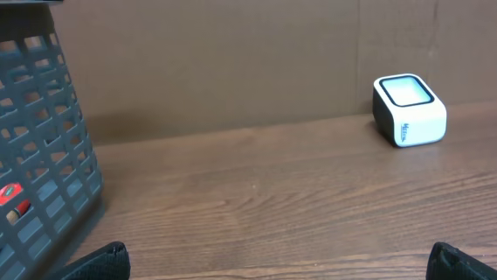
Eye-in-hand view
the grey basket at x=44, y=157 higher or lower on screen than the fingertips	Higher.
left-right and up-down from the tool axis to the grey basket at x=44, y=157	242 mm to the left / 58 mm down.
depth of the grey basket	296 mm.
